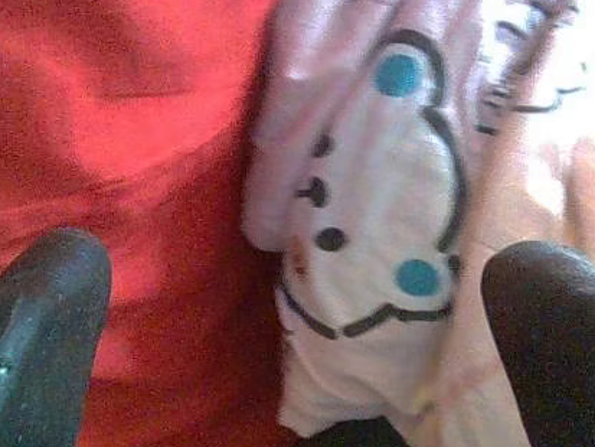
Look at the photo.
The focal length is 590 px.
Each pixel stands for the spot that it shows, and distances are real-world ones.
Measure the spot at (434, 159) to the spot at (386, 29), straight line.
about 9.1 centimetres
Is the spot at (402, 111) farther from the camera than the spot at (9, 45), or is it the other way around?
the spot at (402, 111)
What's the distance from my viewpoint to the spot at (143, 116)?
about 29.6 centimetres
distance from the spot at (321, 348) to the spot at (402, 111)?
about 18.6 centimetres
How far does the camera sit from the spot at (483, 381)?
about 38.5 centimetres
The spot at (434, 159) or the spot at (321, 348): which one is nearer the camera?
the spot at (434, 159)
